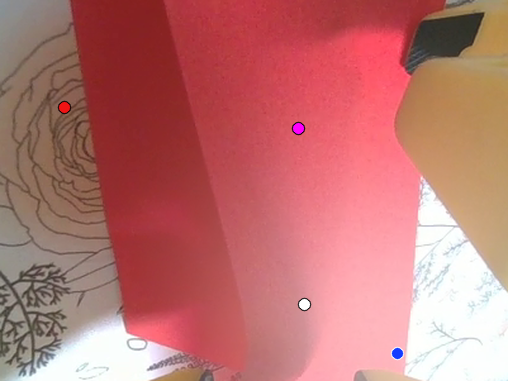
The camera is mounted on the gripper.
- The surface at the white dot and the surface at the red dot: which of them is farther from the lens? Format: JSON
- {"answer": "surface at the white dot"}
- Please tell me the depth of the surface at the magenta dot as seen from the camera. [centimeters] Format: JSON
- {"answer_cm": 10.9}
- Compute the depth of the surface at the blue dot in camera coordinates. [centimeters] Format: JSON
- {"answer_cm": 16.8}
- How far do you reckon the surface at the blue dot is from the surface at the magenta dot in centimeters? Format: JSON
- {"answer_cm": 10.0}
